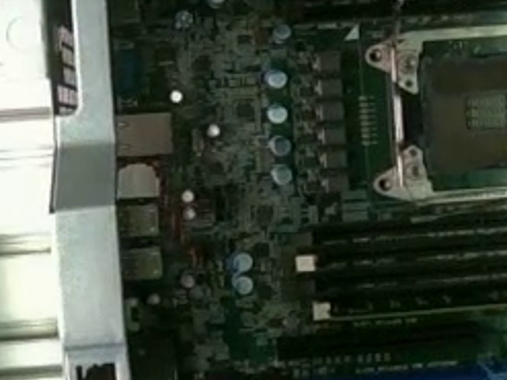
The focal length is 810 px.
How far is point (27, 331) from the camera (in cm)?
37.2
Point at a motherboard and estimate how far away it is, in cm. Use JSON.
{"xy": [458, 185], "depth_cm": 35.3}
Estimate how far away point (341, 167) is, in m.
0.35
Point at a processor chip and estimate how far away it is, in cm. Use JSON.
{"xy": [487, 103], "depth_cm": 35.2}
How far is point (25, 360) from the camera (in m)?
0.37
